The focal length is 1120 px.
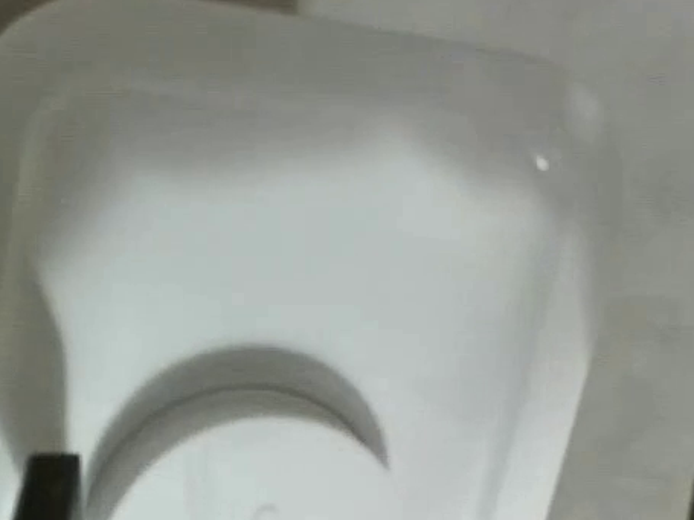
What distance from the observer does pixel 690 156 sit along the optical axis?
1.244 ft

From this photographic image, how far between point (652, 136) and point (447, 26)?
0.257 feet

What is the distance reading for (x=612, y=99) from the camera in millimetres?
365

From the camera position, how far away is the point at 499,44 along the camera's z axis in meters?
0.348

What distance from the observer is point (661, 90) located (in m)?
0.370

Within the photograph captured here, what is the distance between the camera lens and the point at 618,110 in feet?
1.203

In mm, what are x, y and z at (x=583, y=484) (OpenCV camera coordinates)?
(81, 79, 399)

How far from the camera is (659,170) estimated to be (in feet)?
1.236

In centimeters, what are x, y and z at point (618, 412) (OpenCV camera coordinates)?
(9.1, 5.3, 39.5)

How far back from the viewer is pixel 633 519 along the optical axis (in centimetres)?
41.0

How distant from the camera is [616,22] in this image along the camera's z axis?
0.359m

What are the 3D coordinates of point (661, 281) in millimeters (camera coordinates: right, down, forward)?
(102, 8, 388)

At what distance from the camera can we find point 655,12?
14.24 inches
